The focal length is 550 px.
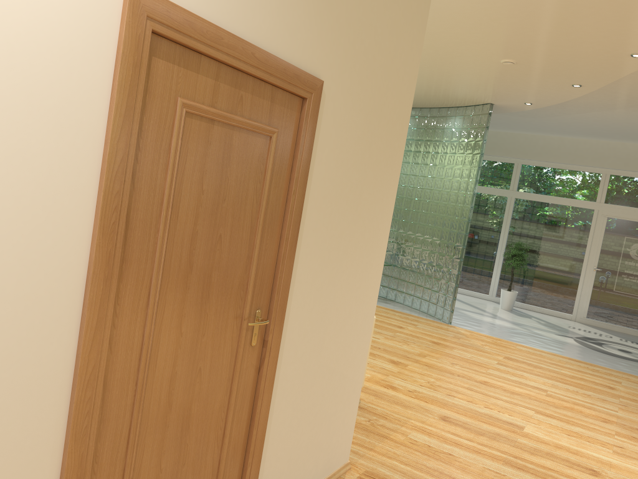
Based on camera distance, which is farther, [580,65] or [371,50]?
[580,65]

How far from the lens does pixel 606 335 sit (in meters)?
9.82

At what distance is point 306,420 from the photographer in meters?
2.83

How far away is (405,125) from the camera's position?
3212mm

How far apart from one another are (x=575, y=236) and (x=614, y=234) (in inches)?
26.4

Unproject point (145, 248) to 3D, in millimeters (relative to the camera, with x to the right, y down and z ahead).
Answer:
(-536, 28, 1706)

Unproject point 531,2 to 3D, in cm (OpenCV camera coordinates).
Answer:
(162, -182, 423)

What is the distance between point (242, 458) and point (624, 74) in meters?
5.43

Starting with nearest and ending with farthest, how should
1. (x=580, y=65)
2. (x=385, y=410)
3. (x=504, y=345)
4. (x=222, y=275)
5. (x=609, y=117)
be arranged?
(x=222, y=275)
(x=385, y=410)
(x=580, y=65)
(x=504, y=345)
(x=609, y=117)

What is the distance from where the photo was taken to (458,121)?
8.78 meters

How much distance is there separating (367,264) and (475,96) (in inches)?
218

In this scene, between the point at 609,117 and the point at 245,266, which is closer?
the point at 245,266

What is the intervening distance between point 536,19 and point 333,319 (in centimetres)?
328

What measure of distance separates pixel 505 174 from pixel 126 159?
11.0m

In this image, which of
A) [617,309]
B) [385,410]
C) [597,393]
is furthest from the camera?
[617,309]

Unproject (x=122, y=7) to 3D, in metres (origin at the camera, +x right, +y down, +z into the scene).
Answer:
(-0.52, -0.62, 1.47)

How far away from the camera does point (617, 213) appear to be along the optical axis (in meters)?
10.5

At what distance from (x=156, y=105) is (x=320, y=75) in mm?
908

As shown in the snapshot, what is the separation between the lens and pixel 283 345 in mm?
2498

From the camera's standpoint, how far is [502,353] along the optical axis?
7135mm

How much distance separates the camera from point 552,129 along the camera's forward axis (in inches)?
401

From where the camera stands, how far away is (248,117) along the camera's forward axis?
201cm

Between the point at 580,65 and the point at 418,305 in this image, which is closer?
the point at 580,65
